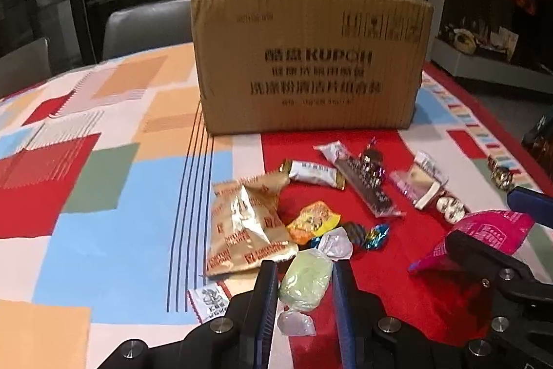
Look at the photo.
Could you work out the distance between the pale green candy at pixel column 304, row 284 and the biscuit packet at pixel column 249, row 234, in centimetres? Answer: Looks like 8.4 centimeters.
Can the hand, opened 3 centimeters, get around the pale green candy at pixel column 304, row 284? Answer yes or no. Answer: yes
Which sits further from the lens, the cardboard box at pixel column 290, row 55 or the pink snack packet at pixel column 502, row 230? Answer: The cardboard box.
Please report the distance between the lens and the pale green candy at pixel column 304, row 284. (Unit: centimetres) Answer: 11.3 centimeters or so.
